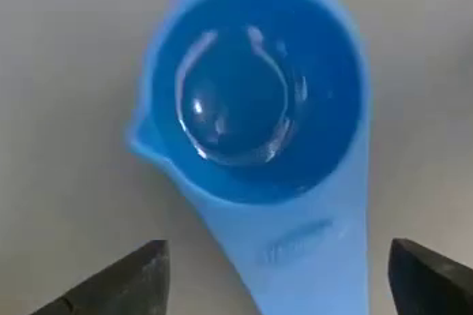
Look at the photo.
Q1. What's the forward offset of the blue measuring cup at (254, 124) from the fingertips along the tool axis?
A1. About 3.0 centimeters

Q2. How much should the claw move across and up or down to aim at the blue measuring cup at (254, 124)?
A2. Left by 0.9 centimeters, up by 2.8 centimeters

